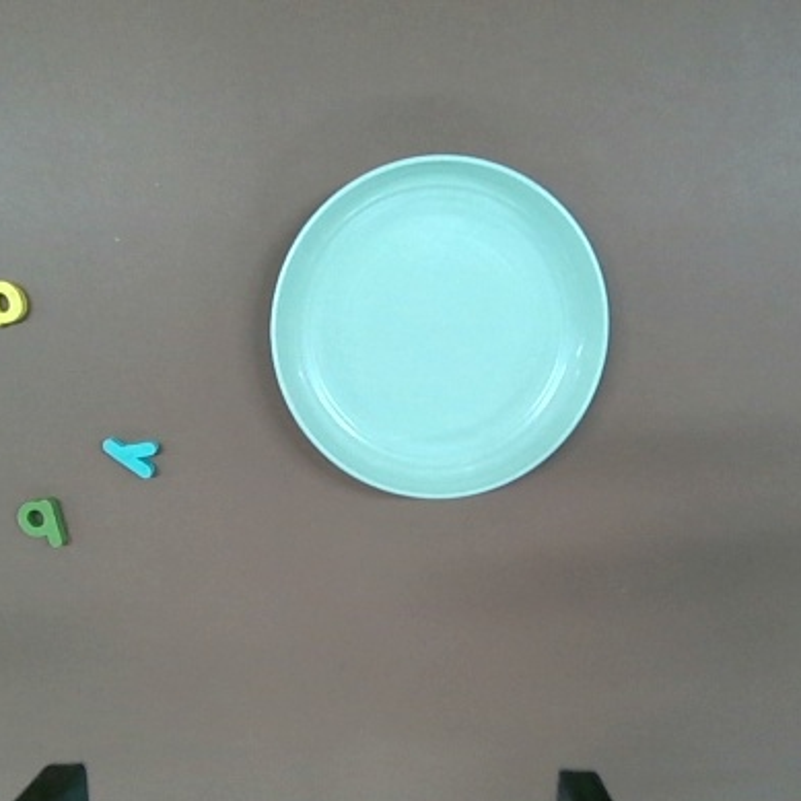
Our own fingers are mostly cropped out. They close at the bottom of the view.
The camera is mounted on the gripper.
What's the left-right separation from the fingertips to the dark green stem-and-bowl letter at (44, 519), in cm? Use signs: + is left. 20.3
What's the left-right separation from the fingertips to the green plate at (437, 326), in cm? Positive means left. -4.8
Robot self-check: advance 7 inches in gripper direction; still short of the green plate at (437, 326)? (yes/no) yes
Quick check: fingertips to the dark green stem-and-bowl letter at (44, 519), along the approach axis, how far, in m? 0.352
